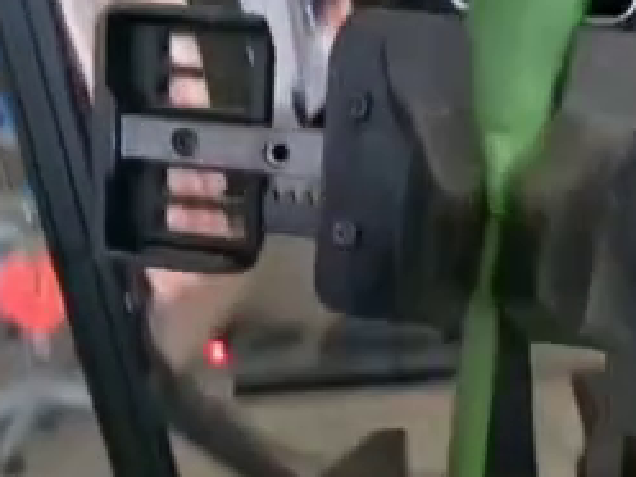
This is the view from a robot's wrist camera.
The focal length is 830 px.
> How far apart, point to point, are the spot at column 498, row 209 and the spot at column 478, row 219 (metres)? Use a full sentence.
In the real scene, the spot at column 498, row 209 and the spot at column 478, row 219 are separated by 0.003 metres, point to point.
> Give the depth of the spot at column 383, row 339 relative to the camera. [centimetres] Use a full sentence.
The distance between the lens and the spot at column 383, row 339 is 103.6 centimetres.
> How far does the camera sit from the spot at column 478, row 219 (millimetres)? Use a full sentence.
The depth of the spot at column 478, row 219 is 118 millimetres.
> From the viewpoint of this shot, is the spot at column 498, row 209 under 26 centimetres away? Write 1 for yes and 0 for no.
1
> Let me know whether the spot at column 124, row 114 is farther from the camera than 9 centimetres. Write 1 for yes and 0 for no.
1
